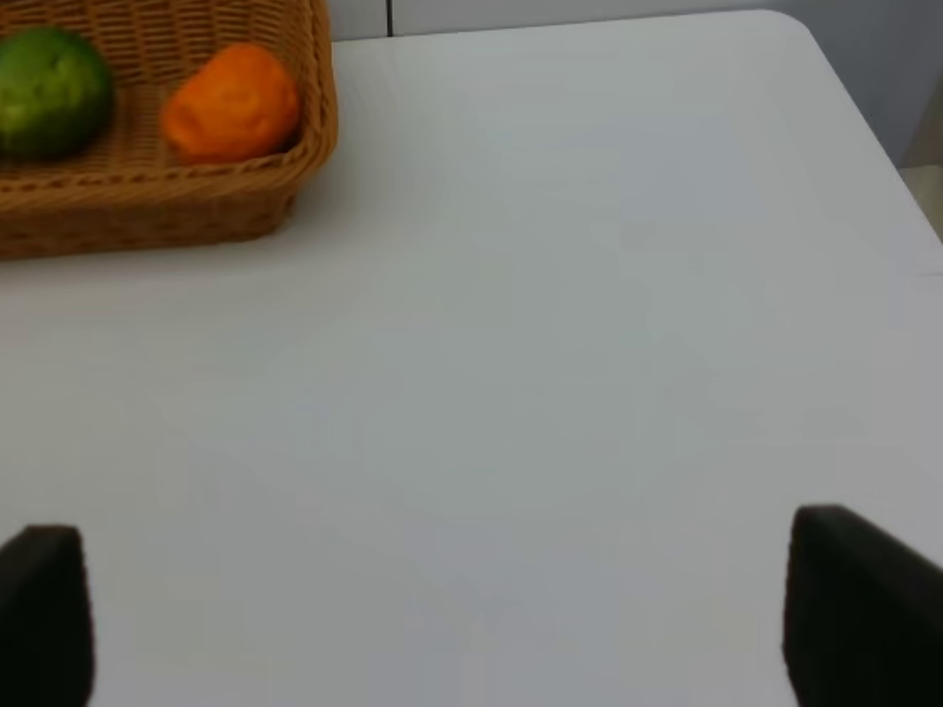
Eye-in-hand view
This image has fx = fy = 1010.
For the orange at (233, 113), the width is 7.2 centimetres.
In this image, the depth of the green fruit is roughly 55.2 centimetres.
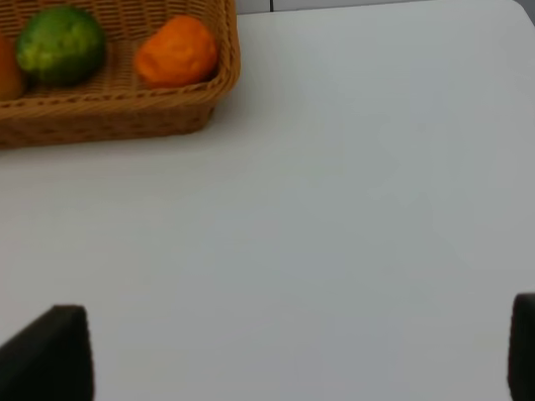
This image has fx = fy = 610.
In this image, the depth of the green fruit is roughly 55.2 centimetres.
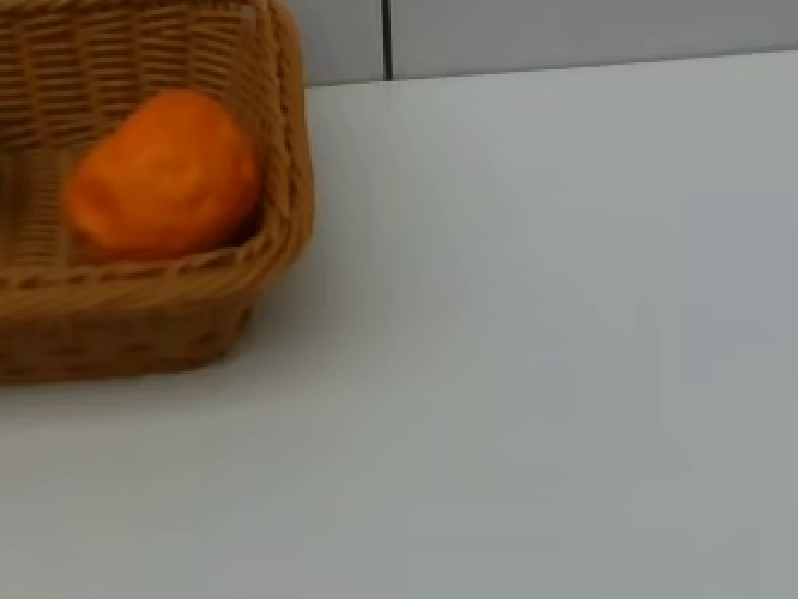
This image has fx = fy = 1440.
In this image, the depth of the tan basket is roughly 48.6 centimetres.
